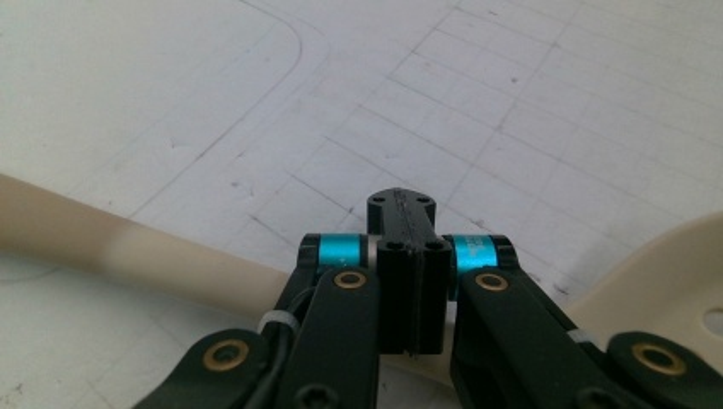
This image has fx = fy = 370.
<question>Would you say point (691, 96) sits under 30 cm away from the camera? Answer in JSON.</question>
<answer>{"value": true}</answer>
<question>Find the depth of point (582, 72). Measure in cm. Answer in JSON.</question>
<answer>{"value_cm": 15.0}</answer>
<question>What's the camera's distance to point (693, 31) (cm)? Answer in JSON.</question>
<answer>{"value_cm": 16.4}</answer>
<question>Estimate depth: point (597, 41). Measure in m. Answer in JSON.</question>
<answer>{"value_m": 0.160}</answer>
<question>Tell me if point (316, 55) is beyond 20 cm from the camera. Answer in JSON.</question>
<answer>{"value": false}</answer>
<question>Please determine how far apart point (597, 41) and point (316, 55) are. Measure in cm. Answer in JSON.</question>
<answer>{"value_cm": 12.3}</answer>
